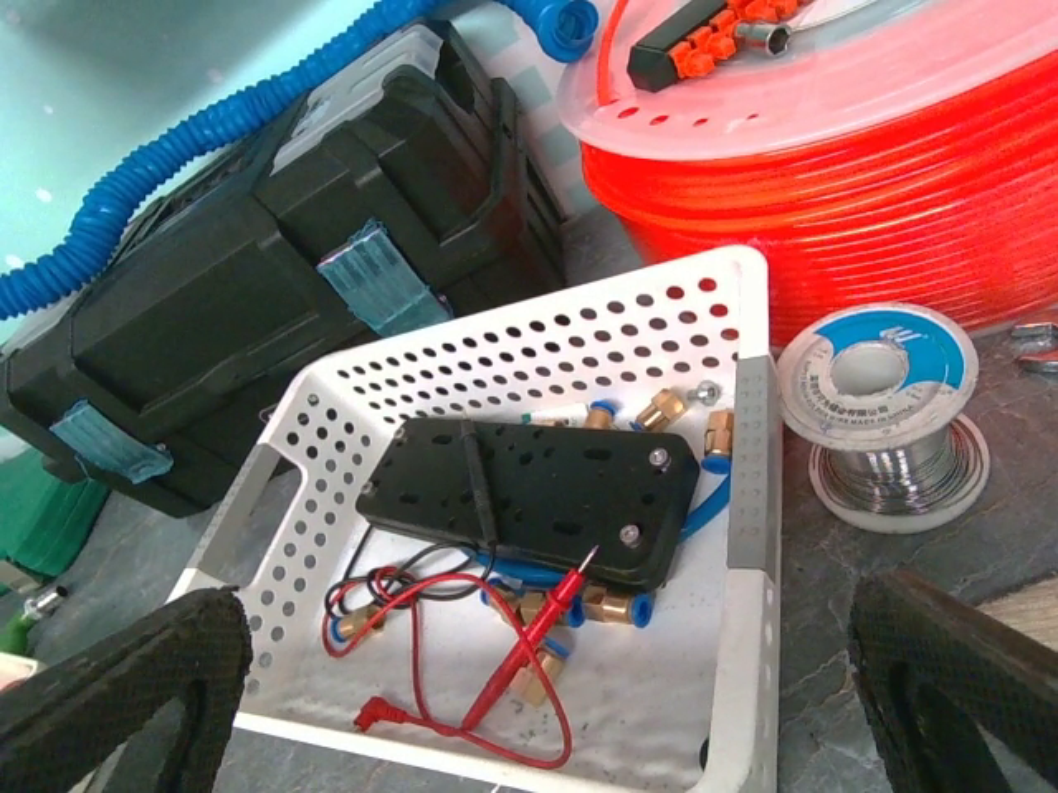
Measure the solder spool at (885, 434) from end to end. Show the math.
True size: about 8.7 cm
Edge pixels: (870, 306), (897, 533)
Apparent size = sqrt((897 - 870)^2 + (533 - 306)^2) = 229 px
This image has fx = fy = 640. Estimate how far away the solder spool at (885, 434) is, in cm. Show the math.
Depth = focal length * true size / apparent size = 640 * 8.7 / 229 = 24.3 cm
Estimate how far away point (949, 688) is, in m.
0.072
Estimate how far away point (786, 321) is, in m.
0.301
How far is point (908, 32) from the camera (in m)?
0.232
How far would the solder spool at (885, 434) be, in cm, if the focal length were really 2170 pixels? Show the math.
Depth = focal length * true size / apparent size = 2170 * 8.7 / 229 = 82.4 cm
